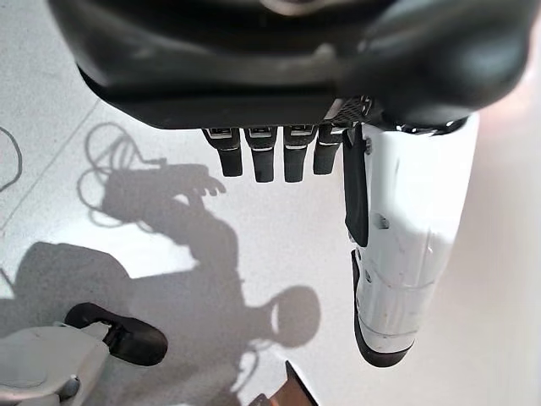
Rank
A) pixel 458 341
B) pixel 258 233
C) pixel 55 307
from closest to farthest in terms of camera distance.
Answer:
pixel 55 307, pixel 258 233, pixel 458 341

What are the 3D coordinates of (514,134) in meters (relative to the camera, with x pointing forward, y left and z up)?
(1.213, -1.043, 0.286)

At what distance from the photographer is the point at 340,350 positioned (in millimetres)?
718

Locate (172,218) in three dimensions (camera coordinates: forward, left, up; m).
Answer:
(0.571, 0.218, -0.041)

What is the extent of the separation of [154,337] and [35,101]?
48.3cm

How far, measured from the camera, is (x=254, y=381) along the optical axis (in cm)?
61.0

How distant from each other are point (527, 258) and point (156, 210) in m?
1.50

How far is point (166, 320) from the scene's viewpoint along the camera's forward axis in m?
0.55

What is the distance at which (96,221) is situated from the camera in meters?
0.51

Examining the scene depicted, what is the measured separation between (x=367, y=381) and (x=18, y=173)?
3.003 ft

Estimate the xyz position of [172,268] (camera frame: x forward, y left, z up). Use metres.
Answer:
(0.561, 0.216, -0.142)

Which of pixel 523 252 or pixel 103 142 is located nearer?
pixel 103 142

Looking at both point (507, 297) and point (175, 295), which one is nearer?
point (175, 295)

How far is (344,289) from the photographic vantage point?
75.1 centimetres

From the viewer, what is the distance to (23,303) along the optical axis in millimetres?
456

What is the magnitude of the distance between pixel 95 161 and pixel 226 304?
392mm

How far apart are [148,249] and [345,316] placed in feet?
1.72

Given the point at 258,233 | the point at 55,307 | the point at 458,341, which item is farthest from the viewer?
the point at 458,341

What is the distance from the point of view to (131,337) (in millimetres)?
476

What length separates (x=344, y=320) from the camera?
73.6 centimetres

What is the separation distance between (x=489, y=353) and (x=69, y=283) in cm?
132.1

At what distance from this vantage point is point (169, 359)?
0.54m

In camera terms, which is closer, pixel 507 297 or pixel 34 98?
pixel 34 98
